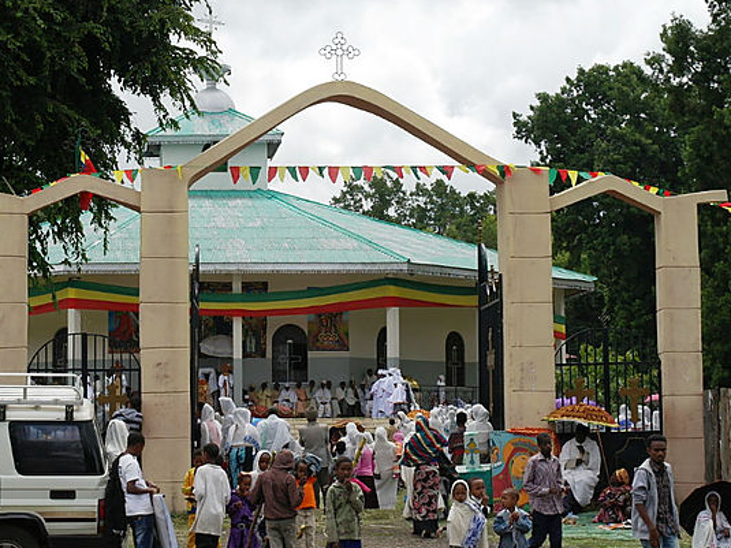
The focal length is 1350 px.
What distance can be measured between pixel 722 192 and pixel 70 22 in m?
11.6

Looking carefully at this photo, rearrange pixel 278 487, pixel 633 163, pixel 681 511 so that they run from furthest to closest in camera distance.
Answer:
pixel 633 163 → pixel 681 511 → pixel 278 487

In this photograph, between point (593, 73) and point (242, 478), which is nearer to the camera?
point (242, 478)

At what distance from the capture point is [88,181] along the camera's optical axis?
64.0ft

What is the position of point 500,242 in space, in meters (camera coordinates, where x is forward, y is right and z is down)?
(20.75, 2.06, -0.48)

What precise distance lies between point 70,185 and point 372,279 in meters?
18.4

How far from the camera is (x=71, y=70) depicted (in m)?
23.8

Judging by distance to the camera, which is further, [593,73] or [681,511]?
[593,73]

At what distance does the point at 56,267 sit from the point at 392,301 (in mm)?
9249

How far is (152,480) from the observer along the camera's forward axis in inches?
755

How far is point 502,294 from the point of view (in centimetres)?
2074

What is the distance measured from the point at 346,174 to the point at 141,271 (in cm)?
346

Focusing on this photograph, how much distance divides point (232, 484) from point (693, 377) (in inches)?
290

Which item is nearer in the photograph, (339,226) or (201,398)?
(201,398)

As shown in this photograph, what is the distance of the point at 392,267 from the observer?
36.6 metres

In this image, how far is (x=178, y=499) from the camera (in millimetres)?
19508

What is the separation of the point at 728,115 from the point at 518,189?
63.6 feet

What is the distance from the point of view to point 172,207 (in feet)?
64.6

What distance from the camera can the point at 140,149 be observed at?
27.6 metres

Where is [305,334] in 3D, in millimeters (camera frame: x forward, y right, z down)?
(39714, -1773, 1772)

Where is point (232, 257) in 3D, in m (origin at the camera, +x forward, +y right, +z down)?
(36.72, -3.62, -0.45)

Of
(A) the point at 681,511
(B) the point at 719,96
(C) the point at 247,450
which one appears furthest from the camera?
(B) the point at 719,96

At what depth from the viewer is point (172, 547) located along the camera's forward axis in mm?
13785
